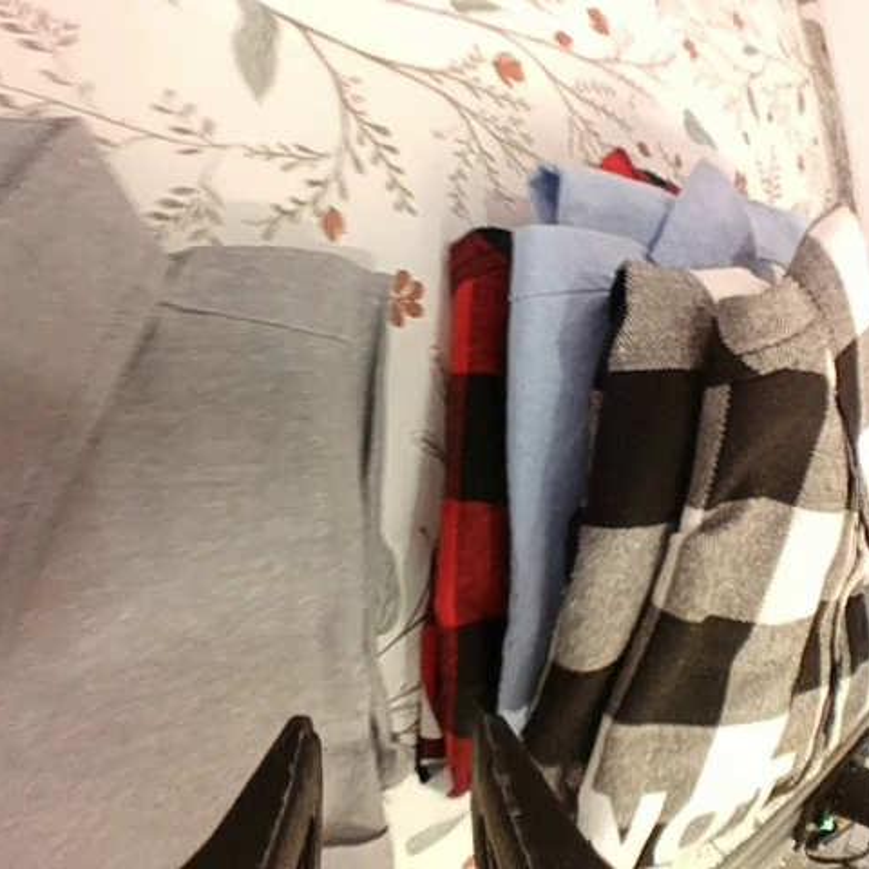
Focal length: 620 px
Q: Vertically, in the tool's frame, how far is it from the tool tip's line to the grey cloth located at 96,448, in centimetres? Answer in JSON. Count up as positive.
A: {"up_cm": 3.0}
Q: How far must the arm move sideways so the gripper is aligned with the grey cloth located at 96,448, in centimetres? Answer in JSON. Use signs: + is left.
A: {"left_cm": 6.5}
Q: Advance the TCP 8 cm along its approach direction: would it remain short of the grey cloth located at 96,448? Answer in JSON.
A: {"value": false}
